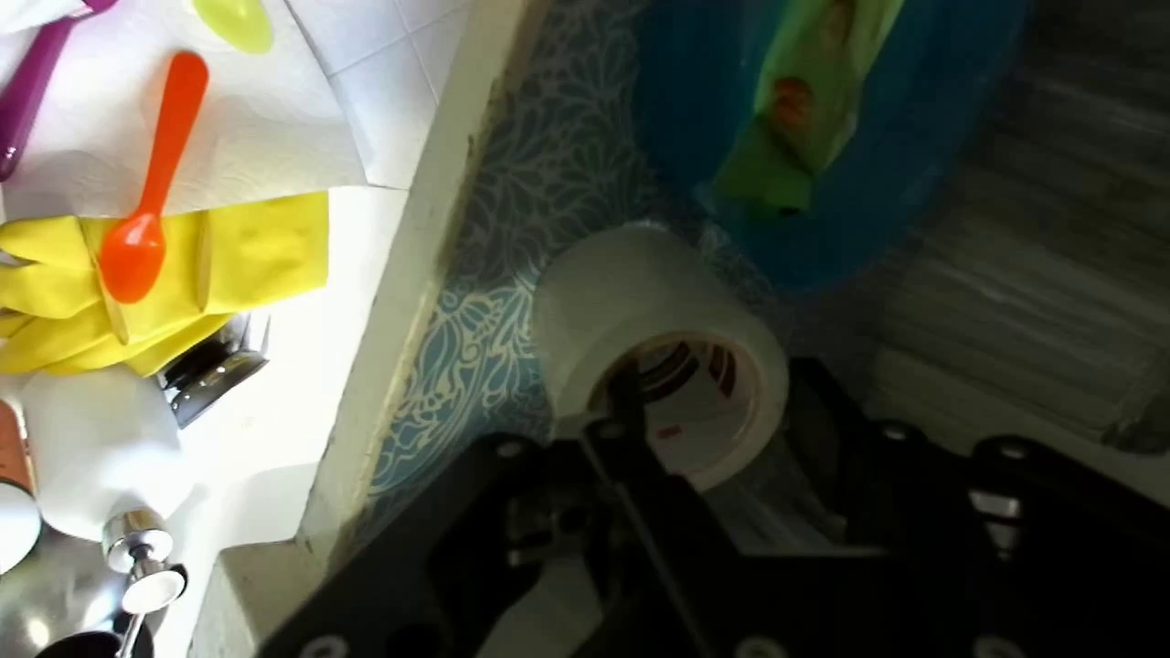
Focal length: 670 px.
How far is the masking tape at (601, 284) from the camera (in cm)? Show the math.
Actual span ≈ 7.1 cm
Edges: (534, 301), (786, 398)
Span in the image = √((786 - 534)² + (398 - 301)²) = 270 px
Depth = focal length × actual span / span in the image = 670 × 7.1 / 270 = 17.6 cm
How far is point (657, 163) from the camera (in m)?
0.192
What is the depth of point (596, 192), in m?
0.186
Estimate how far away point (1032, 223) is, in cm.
22.9
